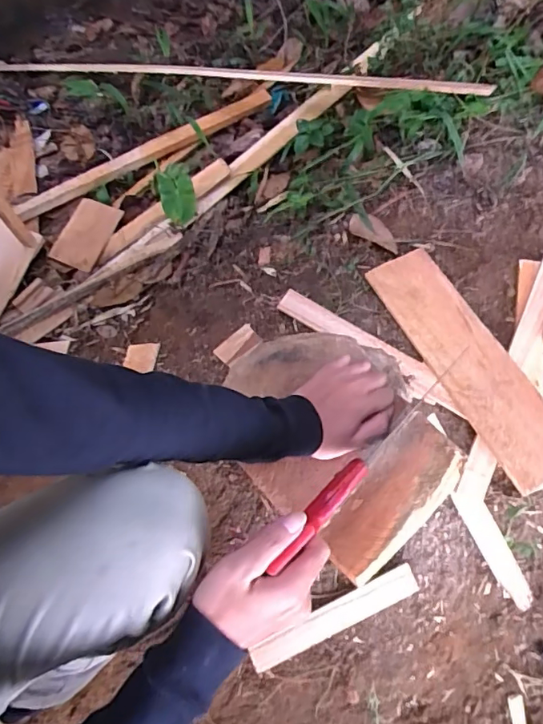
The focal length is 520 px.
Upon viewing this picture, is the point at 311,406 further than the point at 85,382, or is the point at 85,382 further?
the point at 311,406

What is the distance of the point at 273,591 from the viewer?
1.254 ft

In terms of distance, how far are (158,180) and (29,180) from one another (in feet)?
1.124

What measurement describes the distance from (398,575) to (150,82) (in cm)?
118.7

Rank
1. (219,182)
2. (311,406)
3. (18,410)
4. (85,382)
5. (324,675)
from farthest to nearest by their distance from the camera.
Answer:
(219,182)
(324,675)
(311,406)
(85,382)
(18,410)

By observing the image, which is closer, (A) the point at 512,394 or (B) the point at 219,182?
(A) the point at 512,394

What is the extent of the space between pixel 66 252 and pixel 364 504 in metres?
0.840

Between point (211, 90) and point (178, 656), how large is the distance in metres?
1.228

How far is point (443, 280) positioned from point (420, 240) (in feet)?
0.268

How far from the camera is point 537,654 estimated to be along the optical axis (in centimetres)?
80.4

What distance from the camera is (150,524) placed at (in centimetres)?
37.1

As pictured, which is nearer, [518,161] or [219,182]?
[518,161]

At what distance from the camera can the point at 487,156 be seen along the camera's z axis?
0.864 metres

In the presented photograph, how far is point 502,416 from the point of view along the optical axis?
0.713 metres

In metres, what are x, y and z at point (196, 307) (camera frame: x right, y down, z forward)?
(-0.130, -0.095, 0.903)

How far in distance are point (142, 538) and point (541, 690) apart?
759 millimetres

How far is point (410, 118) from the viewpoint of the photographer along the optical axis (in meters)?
0.905

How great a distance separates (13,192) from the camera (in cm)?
115.2

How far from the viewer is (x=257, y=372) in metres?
0.636

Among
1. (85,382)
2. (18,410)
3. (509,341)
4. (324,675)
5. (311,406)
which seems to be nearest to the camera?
(18,410)

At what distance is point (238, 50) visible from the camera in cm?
129.7

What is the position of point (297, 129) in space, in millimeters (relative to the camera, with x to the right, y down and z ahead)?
(53, -475, 1058)

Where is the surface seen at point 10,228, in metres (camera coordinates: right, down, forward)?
(-0.517, -0.264, 1.028)
